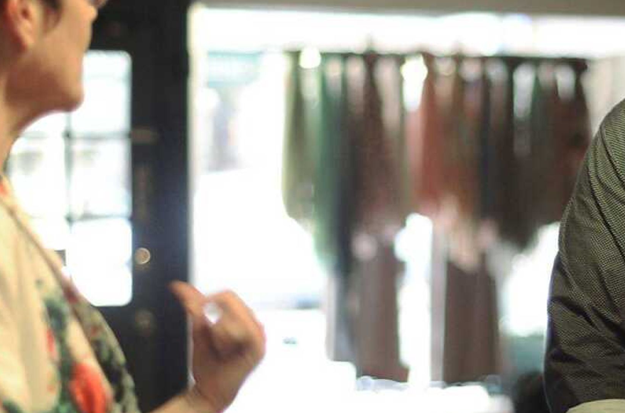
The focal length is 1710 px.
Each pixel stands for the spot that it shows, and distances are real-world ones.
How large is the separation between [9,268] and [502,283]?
7.07m

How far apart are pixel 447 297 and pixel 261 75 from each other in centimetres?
140

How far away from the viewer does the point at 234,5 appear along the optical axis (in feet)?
26.4

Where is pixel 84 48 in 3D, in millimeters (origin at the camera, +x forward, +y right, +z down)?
(1611, -209, -145)

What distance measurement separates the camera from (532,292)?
8.71 m

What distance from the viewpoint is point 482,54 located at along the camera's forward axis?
8.43m

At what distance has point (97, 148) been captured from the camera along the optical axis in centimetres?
784

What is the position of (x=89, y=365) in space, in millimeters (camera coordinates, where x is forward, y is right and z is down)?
(1487, -190, 137)

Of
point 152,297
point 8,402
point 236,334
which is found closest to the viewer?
point 8,402

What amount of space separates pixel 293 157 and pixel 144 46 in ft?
2.77

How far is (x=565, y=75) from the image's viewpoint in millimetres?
8614

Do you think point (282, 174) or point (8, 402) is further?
point (282, 174)

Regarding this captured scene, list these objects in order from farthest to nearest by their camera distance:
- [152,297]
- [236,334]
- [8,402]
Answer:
[152,297] > [236,334] > [8,402]

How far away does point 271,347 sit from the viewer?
8294 mm

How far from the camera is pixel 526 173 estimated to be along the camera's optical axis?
840 centimetres

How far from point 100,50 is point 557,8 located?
237 centimetres

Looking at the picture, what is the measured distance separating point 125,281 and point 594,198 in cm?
565

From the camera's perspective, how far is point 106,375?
156 cm

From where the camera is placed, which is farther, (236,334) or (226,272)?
(226,272)

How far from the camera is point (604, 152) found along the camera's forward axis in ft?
7.78

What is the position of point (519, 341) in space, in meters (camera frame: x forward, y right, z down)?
(8.60, 1.05, 0.68)

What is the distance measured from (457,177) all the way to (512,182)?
308 mm
